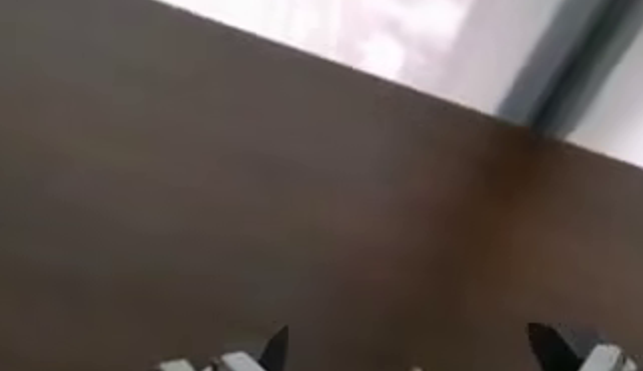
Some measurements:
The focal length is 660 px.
If you measured from the camera, would point (303, 143) or point (241, 213) be closer?
Looks like point (241, 213).
Between point (303, 143) and point (565, 69), what's the distance, in cm?
Approximately 39.0 cm.
What's the distance from my viewpoint to point (287, 119), in cm?
It's 46.9 cm away.
which is nearer, point (395, 147) or point (565, 69)
Point (395, 147) sits closer.
hey which is further back, point (555, 3) or point (315, 139)
Point (555, 3).
